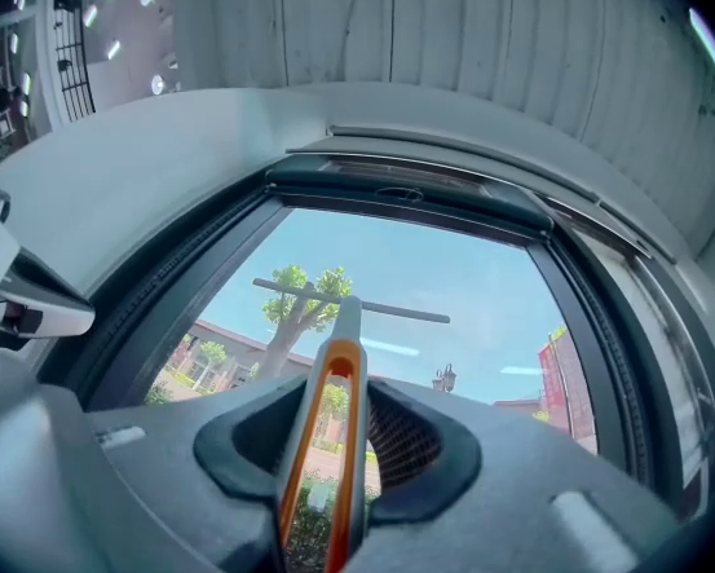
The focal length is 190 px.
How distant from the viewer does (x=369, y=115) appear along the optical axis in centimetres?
89.9

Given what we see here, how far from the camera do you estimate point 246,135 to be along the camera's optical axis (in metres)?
0.405

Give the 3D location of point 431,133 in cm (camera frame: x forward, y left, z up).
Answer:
(90.4, -42.8, 84.3)

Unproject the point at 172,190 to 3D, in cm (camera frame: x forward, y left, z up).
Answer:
(26.4, 35.6, 18.6)

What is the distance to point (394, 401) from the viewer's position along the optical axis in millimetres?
72

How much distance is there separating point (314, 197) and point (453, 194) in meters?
0.349

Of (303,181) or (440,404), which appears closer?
(440,404)

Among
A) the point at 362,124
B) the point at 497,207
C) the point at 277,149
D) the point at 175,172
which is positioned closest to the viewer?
the point at 175,172

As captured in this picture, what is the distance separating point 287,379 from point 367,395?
3.9 centimetres

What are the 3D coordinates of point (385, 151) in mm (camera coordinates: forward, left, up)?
(551, -97, 426)

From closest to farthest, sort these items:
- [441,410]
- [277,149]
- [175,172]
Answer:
[441,410] → [175,172] → [277,149]

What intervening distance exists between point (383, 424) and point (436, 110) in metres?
1.356

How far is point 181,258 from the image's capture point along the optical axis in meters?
0.272

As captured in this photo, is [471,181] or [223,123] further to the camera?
[471,181]

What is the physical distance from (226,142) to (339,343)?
55.2 centimetres

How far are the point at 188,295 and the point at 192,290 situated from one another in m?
0.013

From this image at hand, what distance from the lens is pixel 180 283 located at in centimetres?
26.9

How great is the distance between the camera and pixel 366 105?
87.2cm

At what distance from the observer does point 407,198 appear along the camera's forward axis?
446mm

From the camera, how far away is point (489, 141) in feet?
2.822

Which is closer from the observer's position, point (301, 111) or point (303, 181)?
point (303, 181)

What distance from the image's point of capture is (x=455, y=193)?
442 mm

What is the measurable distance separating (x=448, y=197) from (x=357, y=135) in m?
0.842
